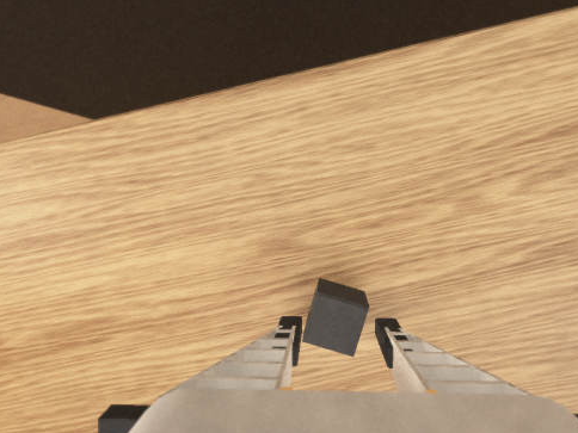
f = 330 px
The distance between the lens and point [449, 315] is 204 millimeters.
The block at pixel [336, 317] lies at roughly 183 millimeters from the camera.
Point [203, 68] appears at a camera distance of 575 millimeters.
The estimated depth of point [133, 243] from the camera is 229 millimeters.
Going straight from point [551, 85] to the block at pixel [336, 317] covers 193 millimeters.
